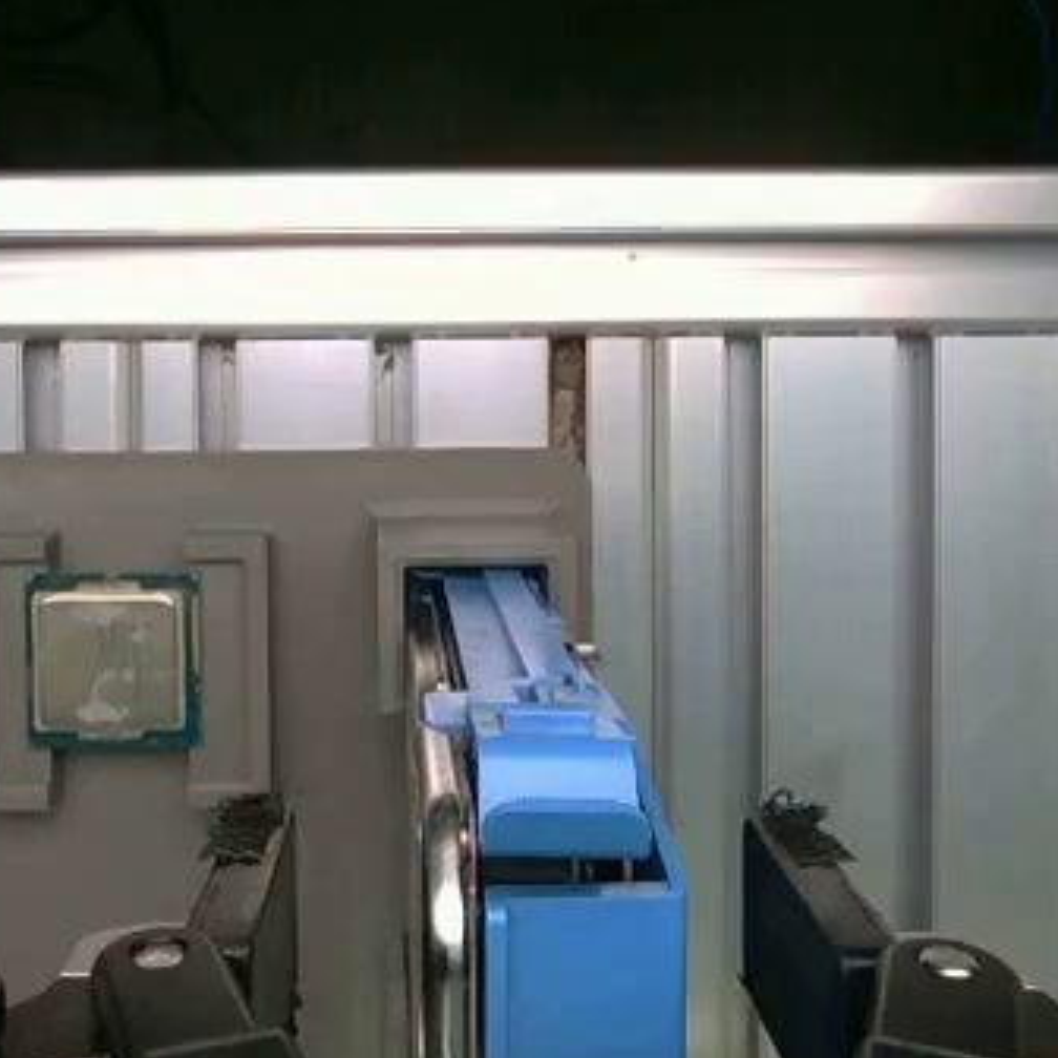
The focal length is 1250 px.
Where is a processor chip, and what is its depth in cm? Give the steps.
Position in the image: (108, 662)
Opposite edges: (29, 661), (199, 661)
Size in pixels = 199 - 29 = 170 px
True size ~ 3.6 cm
Depth = focal length * true size / size in pixels = 1250 * 3.6 / 170 = 26.5 cm
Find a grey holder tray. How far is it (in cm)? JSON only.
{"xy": [351, 499], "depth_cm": 27.4}
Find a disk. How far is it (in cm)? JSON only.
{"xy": [562, 892], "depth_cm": 12.5}
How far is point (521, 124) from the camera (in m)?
1.107
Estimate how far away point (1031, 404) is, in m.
0.284
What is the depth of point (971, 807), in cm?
28.5
